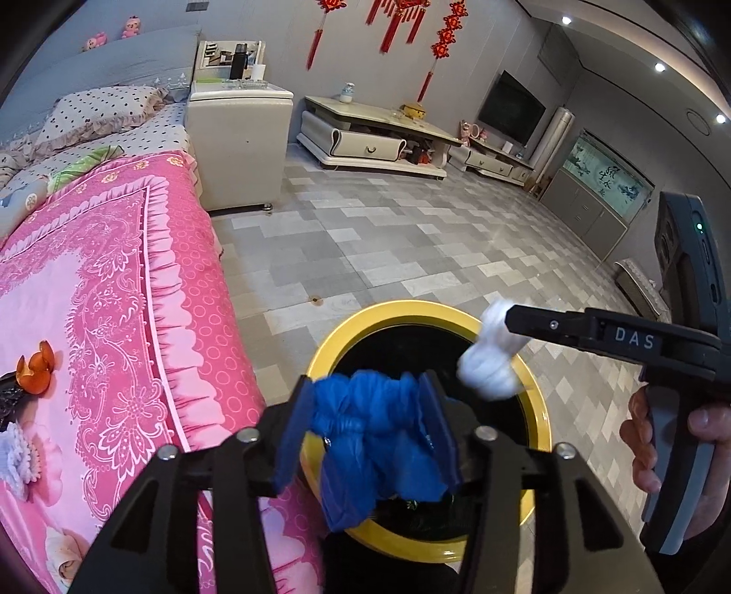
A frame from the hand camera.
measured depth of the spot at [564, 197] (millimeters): 3420
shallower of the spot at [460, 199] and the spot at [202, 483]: spot at [202, 483]
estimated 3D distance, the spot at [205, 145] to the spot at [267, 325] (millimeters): 783
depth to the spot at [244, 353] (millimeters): 297
